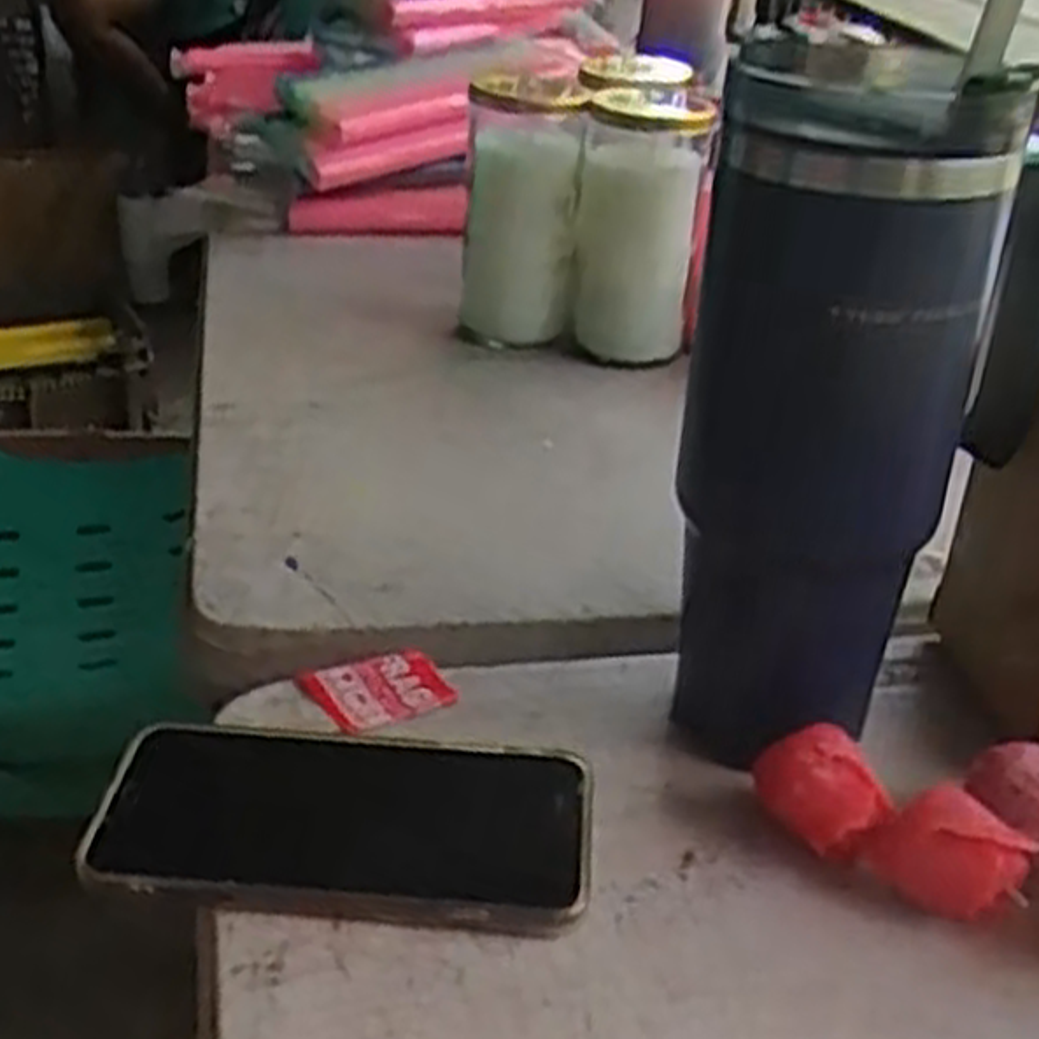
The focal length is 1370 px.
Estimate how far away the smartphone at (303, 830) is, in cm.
44.8
